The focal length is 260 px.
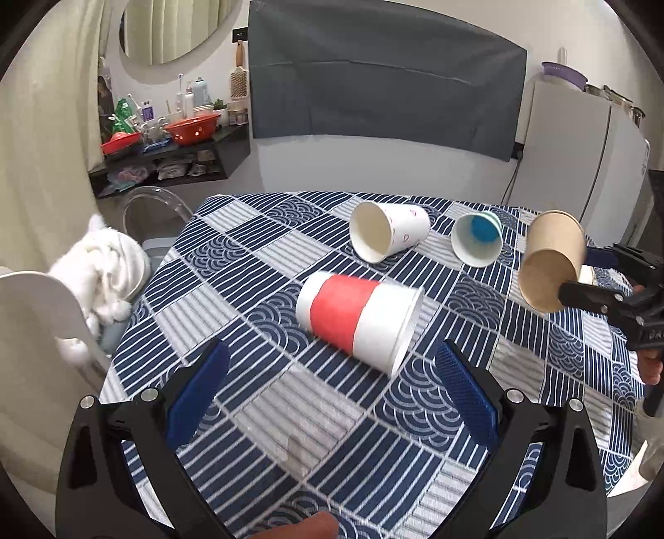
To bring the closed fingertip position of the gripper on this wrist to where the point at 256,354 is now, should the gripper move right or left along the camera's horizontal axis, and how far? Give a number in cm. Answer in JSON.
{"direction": "left", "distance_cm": 6.5}

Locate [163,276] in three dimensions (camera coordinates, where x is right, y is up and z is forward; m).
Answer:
(-0.213, -0.007, 0.275)

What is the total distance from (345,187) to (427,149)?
38.8cm

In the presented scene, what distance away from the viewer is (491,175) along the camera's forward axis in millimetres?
976

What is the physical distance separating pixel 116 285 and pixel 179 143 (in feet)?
1.460

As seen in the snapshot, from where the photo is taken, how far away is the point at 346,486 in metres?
0.128

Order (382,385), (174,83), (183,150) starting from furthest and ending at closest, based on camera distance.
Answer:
(174,83) > (183,150) > (382,385)

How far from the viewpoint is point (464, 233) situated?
1.054 feet

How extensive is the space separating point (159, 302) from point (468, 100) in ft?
3.860

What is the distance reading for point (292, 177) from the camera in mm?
1003

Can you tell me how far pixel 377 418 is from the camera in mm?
170

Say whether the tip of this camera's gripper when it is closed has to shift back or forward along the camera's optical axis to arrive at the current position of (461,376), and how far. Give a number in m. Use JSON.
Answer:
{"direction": "back", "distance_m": 0.047}

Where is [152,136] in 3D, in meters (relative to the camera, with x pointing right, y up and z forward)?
(-0.695, 0.523, 0.710)

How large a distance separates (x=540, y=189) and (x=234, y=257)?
3.999ft

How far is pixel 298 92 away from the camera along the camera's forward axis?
0.772m

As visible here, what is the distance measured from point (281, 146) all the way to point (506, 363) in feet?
3.261

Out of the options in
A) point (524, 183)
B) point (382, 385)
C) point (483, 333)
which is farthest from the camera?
point (524, 183)

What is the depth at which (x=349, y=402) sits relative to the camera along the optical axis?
18.0cm

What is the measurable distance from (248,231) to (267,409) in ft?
0.840

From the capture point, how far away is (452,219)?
0.419m

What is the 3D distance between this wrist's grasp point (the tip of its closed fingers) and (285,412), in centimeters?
9.0

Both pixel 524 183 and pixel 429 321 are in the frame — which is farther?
pixel 524 183

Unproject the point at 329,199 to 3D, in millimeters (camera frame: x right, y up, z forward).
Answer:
(-3, 123, 429)

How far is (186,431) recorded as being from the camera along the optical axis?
0.202 feet

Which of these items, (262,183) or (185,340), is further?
(262,183)

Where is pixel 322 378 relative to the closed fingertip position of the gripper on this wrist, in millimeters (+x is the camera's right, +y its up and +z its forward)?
(-7, -53, 65)

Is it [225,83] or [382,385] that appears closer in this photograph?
[382,385]
